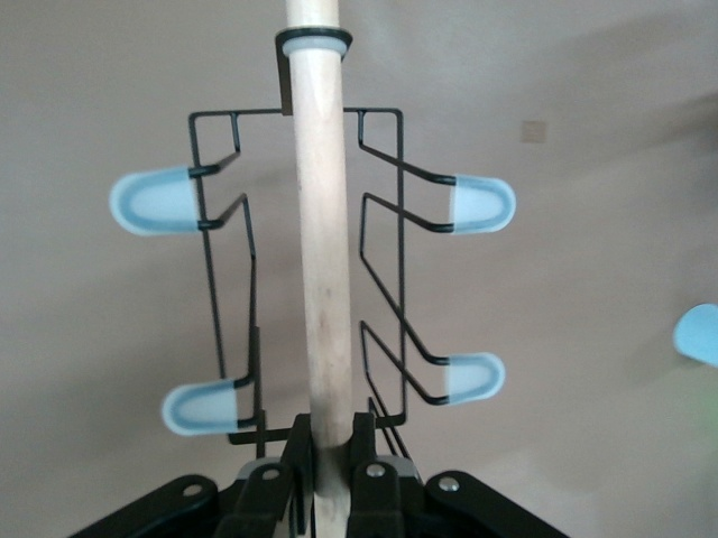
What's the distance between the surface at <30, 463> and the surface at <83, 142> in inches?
Approximately 14.4 inches.
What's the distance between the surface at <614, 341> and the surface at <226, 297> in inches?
Approximately 19.5 inches.
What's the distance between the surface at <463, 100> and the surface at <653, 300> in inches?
Approximately 14.3 inches.
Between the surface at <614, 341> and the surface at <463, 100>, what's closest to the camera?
The surface at <463, 100>.
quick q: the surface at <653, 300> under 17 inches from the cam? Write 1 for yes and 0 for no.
0
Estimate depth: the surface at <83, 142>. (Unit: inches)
Approximately 16.6 inches.
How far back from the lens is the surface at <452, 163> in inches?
Approximately 18.8 inches.
